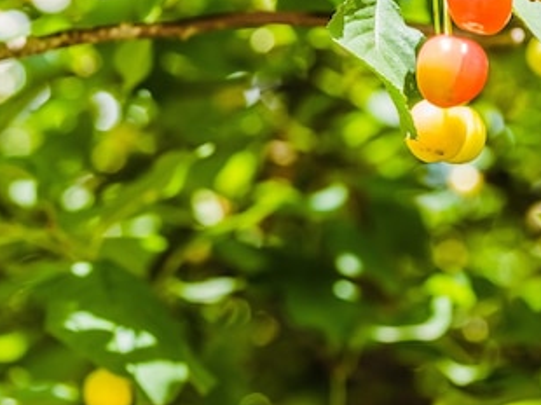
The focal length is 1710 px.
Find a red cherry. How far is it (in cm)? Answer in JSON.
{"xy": [451, 70], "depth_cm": 46.2}
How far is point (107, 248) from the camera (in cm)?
63.8
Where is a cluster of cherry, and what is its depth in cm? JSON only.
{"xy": [459, 67], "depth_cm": 46.2}
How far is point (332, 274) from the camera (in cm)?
75.6
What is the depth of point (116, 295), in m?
0.61
